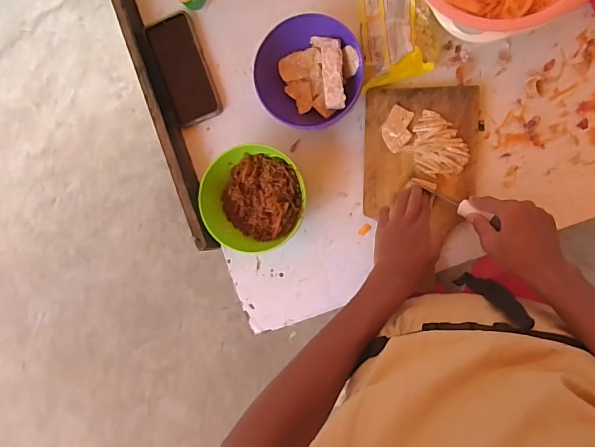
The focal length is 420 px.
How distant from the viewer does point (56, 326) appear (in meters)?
1.728

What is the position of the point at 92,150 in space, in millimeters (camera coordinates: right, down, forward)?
(-736, -262, 1712)

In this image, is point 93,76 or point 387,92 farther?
point 93,76

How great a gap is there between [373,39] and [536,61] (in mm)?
235

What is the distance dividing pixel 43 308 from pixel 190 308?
1.929 feet

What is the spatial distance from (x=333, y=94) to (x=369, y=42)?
0.315 ft

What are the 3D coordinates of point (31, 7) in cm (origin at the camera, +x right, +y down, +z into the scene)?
(-94.9, -77.9, 176.5)

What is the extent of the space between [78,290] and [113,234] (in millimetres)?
275

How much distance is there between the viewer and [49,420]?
172.3cm

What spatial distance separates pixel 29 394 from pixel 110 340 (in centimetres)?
40.6

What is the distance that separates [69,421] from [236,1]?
5.464ft

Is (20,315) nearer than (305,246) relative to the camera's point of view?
No

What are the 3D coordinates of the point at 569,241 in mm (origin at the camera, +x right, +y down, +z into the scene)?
(824, 55, 1179)

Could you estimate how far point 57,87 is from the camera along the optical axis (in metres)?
1.752

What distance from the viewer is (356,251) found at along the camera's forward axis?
64.9 centimetres

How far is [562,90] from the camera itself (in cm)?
57.0

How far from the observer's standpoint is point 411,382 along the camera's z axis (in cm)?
32.3

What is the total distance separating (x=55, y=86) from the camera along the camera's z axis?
5.756 feet

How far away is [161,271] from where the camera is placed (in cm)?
159.1

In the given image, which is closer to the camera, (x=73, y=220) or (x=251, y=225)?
(x=251, y=225)

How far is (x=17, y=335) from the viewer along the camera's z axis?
1731 millimetres
